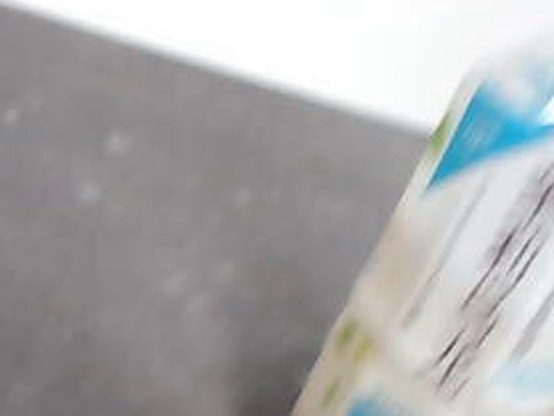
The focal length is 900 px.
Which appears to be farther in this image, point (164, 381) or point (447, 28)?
point (447, 28)

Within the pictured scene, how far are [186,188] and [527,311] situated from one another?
336 millimetres

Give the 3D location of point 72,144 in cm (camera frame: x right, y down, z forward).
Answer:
(-11.9, -3.8, 52.5)

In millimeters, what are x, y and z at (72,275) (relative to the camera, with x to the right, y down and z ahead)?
(-93, 31, 404)

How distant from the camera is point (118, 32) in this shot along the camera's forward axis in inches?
28.26

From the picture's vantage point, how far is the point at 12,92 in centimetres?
55.7

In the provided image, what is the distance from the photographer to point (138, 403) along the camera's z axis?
1.130ft

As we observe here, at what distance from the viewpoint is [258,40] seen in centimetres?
74.0

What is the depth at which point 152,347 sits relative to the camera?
0.38 m

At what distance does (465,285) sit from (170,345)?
19.4 centimetres

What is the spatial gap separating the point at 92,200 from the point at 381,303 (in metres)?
0.27

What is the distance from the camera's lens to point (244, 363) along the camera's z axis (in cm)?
39.5

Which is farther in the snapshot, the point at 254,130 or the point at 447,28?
the point at 447,28

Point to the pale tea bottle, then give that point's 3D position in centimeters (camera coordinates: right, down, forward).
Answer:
(491, 307), at (5.0, 2.4, 21.8)

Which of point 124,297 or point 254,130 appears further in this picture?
point 254,130

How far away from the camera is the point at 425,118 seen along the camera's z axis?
796mm

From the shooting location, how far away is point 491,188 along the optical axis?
214 millimetres

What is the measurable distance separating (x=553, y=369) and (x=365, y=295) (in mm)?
50
